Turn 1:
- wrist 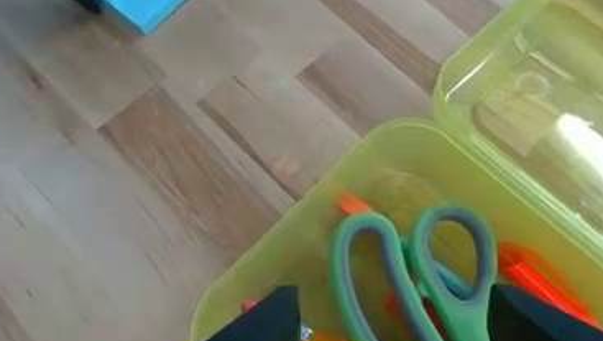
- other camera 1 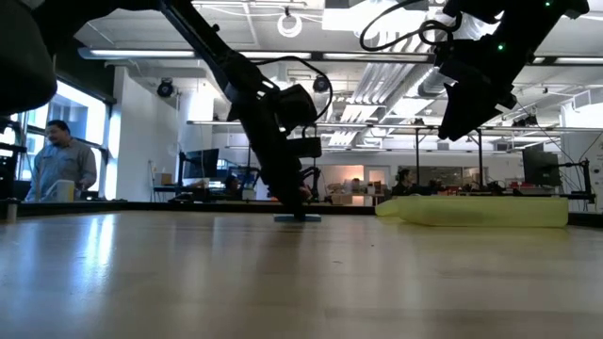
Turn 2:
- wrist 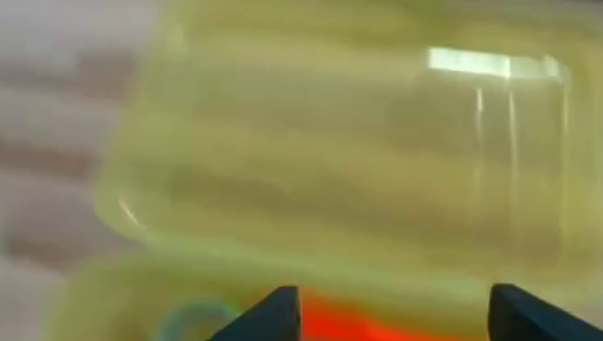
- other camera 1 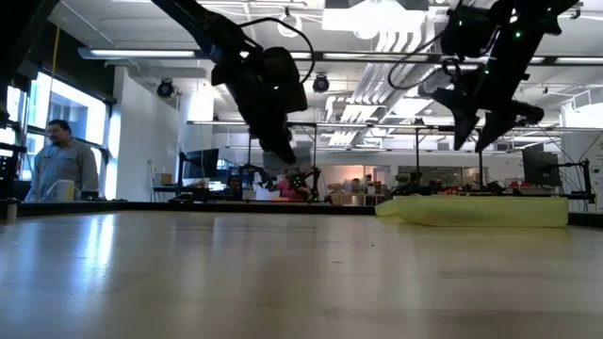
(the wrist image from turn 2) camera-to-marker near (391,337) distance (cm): 22.2
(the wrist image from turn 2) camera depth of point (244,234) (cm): 25.0
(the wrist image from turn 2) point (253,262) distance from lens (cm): 24.5
